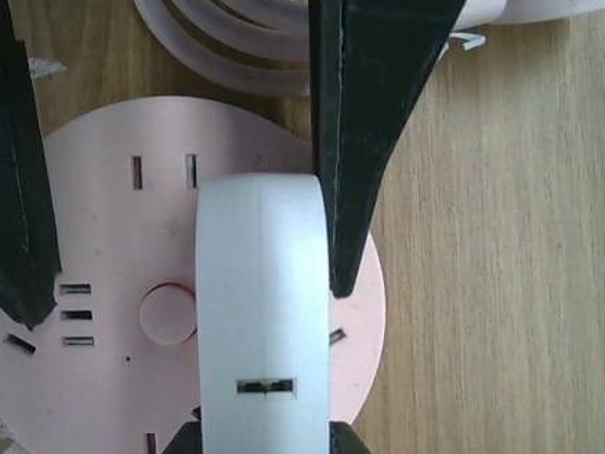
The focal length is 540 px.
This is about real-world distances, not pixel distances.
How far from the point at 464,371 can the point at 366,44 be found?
11.2 cm

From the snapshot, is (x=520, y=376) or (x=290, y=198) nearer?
(x=290, y=198)

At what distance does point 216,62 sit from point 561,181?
0.10 metres

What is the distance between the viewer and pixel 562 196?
0.16 metres

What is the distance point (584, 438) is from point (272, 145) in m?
0.12

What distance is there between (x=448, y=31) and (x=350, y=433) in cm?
5.9

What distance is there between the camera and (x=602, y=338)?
0.16 m

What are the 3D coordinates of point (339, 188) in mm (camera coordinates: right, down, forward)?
(6, -6, 90)

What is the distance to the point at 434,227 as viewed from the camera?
15.8 centimetres

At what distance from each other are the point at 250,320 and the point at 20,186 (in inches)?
2.77

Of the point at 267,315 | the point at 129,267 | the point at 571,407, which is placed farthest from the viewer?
the point at 571,407

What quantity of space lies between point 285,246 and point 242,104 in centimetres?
9.6

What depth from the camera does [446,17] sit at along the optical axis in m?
0.07

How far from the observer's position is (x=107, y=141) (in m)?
0.12

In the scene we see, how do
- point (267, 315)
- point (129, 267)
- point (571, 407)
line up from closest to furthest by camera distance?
point (267, 315)
point (129, 267)
point (571, 407)

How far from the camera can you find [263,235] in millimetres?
70

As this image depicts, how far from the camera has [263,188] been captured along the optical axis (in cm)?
7.3

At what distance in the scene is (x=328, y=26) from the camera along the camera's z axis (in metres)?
0.08

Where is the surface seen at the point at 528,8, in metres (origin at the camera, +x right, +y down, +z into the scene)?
(0.055, -0.053, 0.139)

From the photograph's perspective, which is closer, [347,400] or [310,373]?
[310,373]

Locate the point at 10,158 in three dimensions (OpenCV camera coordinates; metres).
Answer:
(-0.061, -0.014, 0.110)

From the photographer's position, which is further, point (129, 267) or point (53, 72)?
point (53, 72)

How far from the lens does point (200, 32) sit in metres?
0.16
